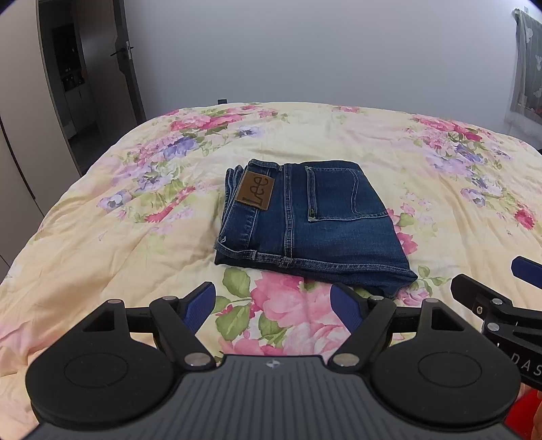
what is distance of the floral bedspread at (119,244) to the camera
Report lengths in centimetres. 35.5 cm.
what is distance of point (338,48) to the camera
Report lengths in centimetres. 141.6 cm.
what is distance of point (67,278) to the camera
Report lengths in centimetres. 29.5 cm.
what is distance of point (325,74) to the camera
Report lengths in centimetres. 157.3 cm.
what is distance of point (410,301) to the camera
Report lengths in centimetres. 28.5 cm.
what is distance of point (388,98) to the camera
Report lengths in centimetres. 156.0 cm.
